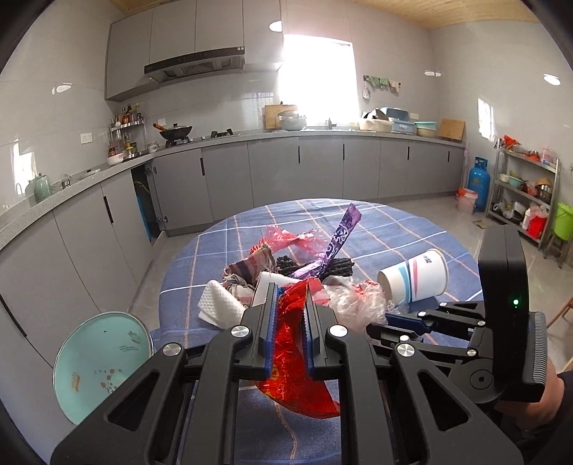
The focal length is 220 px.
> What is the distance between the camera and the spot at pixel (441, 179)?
Roughly 7.7 feet
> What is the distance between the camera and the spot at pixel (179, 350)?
Roughly 0.2 feet
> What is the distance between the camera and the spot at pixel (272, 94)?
Roughly 6.6 feet
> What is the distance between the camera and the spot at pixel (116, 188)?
Roughly 3.1 feet
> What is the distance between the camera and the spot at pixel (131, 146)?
Roughly 5.7 feet
